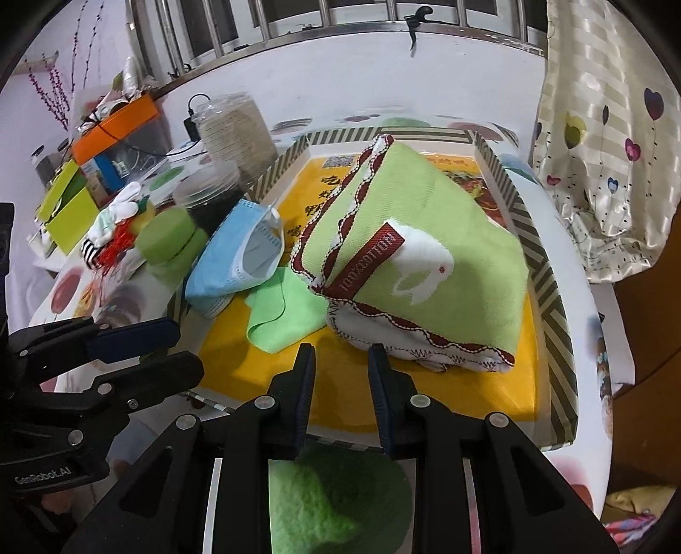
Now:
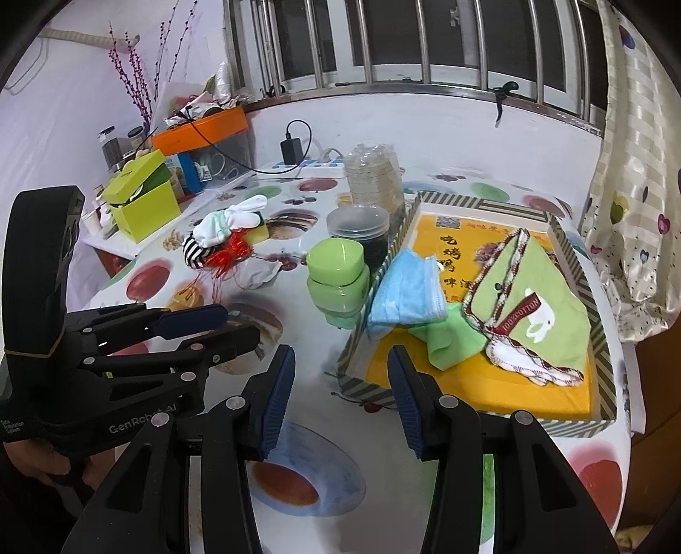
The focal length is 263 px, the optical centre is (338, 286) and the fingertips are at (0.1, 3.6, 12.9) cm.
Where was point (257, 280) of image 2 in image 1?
[133, 269]
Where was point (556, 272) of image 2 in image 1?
[457, 193]
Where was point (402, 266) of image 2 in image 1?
[230, 224]
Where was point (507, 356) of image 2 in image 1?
[359, 331]
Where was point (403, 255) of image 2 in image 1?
[238, 209]
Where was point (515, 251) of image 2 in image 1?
[368, 167]
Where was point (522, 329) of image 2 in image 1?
[383, 285]
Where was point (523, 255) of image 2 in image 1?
[378, 171]
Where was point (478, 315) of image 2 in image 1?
[311, 271]
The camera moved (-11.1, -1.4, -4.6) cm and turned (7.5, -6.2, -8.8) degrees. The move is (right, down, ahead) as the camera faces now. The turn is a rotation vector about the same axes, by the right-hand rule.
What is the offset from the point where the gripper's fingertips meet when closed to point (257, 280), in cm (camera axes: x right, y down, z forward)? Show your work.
In image 1: (133, 269)
Lens distortion: too large to triangulate
Estimated depth ≈ 31.3 cm
Right of the camera ≈ -10.0 cm
Down from the camera ≈ -0.7 cm
From the fingertips = (right, down, depth) - fingertips = (-10.0, -0.7, 31.3) - (0.1, 3.6, 12.9) = (-10.1, -4.3, 18.4) cm
Would the fingertips close on that exact spot? no
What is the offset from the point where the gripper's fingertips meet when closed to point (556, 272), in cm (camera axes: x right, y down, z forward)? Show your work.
In image 1: (457, 193)
Lens distortion: too large to triangulate
Estimated depth ≈ 18.5 cm
Right of the camera ≈ 20.6 cm
Down from the camera ≈ -1.3 cm
From the fingertips = (right, down, depth) - fingertips = (20.6, -1.3, 18.5) - (0.1, 3.6, 12.9) = (20.5, -4.9, 5.6) cm
Would the fingertips close on that exact spot? no
